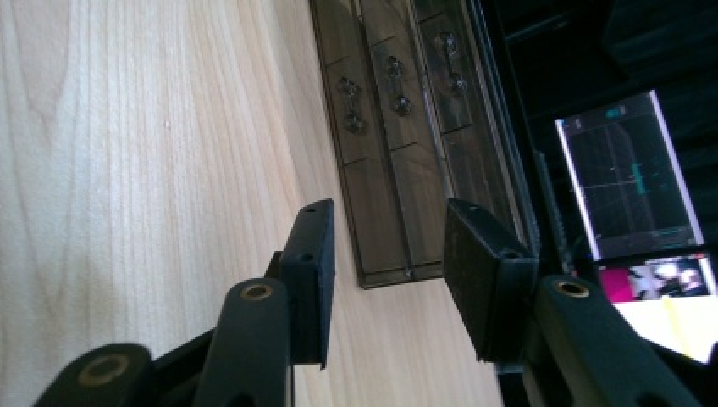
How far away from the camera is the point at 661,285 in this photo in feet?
4.553

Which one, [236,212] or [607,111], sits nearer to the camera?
[236,212]

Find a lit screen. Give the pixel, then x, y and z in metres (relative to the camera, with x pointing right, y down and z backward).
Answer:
(632, 170), at (1.043, -0.125, -1.390)

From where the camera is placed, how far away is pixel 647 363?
1.99 inches

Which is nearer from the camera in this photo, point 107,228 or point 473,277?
point 473,277

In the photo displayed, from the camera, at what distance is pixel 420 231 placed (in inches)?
8.61

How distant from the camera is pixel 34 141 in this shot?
101 mm

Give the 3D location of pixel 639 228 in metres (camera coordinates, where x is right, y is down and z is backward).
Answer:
(1.066, 0.094, -1.385)

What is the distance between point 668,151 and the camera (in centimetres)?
134.1

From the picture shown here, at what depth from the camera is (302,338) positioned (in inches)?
2.96

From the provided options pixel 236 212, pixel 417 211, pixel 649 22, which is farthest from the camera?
pixel 649 22

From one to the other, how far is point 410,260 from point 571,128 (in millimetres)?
1543

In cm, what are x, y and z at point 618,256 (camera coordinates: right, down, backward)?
(101.2, 20.8, -141.8)

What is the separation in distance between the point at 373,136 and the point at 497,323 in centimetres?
17.5

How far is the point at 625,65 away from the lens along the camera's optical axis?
1.606m

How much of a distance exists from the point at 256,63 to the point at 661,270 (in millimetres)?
1721

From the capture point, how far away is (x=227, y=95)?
0.171 m

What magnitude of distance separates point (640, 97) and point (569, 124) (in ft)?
0.811
